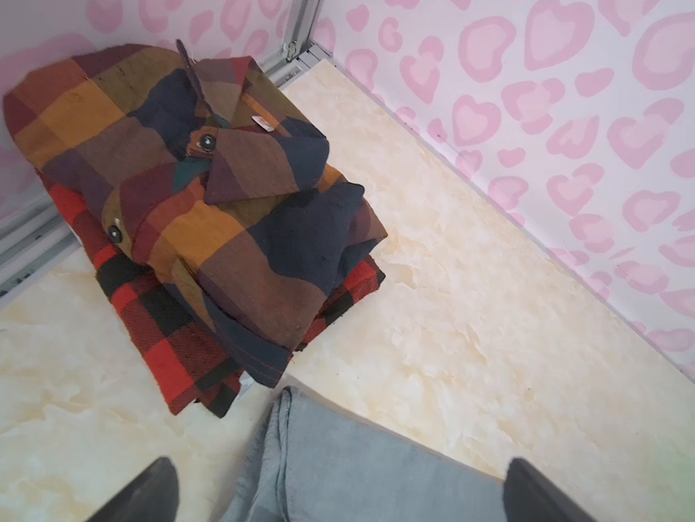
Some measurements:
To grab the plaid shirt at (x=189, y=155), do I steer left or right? left
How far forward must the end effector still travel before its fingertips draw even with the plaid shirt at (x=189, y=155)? 0.221 m
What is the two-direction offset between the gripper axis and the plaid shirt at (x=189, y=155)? 0.113 m to the left, then 0.052 m up
